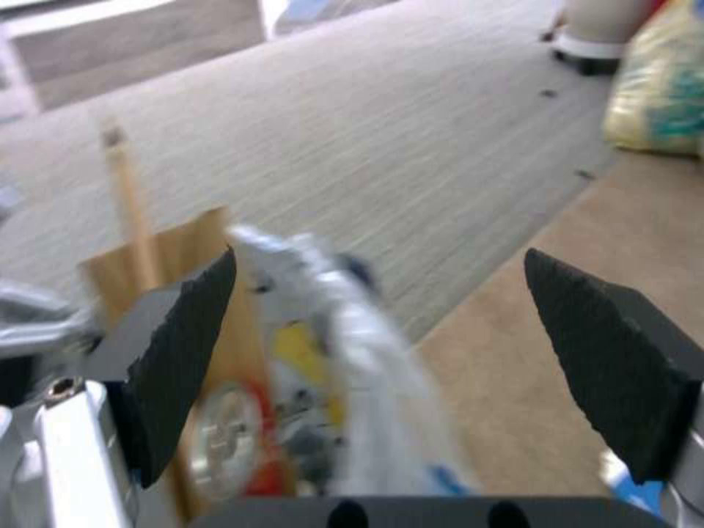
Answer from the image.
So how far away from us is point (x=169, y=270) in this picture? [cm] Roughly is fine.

21 centimeters

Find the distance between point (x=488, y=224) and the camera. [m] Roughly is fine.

0.90 meters

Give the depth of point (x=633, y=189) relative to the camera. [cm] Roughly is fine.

92 centimeters

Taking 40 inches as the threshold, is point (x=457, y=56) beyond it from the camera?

yes

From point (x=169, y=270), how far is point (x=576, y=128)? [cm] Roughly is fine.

134 centimeters

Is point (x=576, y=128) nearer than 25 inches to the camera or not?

no

